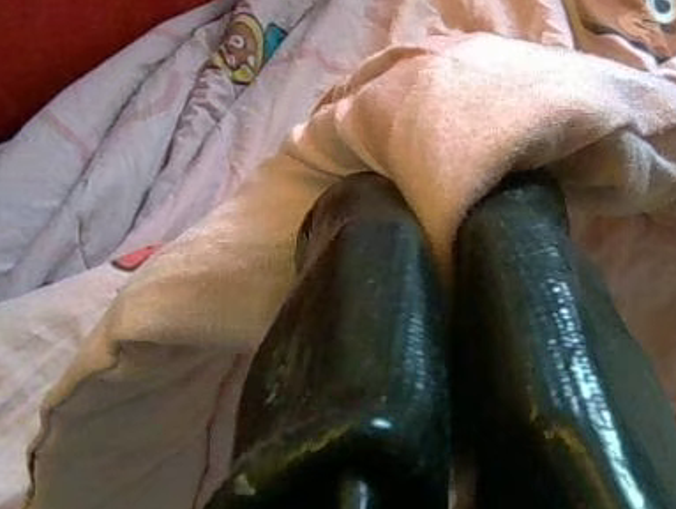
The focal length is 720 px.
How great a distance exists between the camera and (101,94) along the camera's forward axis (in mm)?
551

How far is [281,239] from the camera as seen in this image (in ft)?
0.360

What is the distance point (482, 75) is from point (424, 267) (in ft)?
0.110

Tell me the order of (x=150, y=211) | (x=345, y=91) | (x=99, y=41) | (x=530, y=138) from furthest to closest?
(x=99, y=41) > (x=150, y=211) > (x=345, y=91) > (x=530, y=138)

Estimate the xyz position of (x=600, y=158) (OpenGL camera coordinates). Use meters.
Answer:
(0.033, 0.012, -0.086)

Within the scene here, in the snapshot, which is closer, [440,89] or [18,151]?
[440,89]

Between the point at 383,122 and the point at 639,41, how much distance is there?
0.507m

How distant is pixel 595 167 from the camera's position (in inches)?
3.44

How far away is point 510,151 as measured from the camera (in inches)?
2.91

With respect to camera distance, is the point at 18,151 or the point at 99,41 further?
the point at 99,41

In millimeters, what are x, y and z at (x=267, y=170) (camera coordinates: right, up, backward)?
(-12, 14, -115)

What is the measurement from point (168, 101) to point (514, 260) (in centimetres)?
52.6

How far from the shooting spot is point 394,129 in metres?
0.085

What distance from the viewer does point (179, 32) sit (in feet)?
2.031

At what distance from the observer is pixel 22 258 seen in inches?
17.92

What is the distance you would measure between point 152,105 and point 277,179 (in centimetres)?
46.6

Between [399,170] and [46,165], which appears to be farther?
[46,165]

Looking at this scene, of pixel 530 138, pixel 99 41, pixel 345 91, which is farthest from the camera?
pixel 99 41

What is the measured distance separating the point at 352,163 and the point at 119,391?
0.059 m

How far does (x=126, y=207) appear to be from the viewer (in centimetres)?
49.1

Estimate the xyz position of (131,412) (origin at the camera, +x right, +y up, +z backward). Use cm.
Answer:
(-3.6, -2.7, -12.9)

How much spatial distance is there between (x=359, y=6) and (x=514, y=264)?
0.606m

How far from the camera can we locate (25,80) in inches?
21.19
